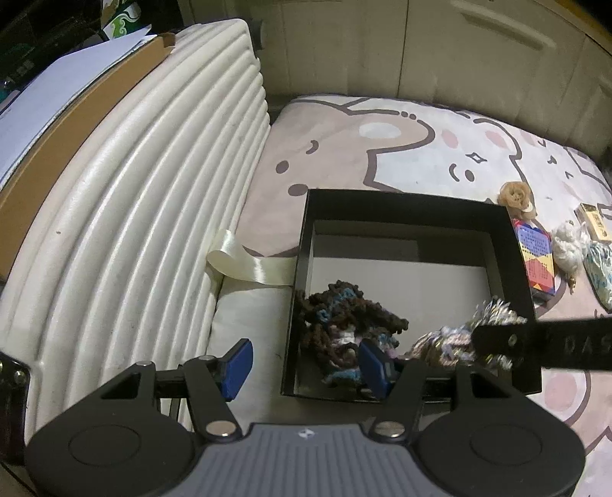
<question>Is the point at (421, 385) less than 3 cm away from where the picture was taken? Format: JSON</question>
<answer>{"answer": false}</answer>
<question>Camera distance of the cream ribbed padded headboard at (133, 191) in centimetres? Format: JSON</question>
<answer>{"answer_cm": 14.8}</answer>
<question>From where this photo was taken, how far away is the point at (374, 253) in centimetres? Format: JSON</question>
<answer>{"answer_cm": 28.0}</answer>
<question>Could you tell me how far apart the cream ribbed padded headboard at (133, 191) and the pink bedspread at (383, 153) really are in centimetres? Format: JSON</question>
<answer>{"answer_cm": 31.6}</answer>
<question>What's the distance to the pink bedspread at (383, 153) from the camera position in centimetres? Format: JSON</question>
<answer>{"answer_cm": 35.3}</answer>
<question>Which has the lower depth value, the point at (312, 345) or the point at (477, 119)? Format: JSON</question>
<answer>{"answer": "point at (312, 345)"}</answer>
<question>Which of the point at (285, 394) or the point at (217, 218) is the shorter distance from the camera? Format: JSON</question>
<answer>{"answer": "point at (285, 394)"}</answer>
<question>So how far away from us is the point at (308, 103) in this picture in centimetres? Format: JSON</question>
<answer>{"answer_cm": 42.9}</answer>
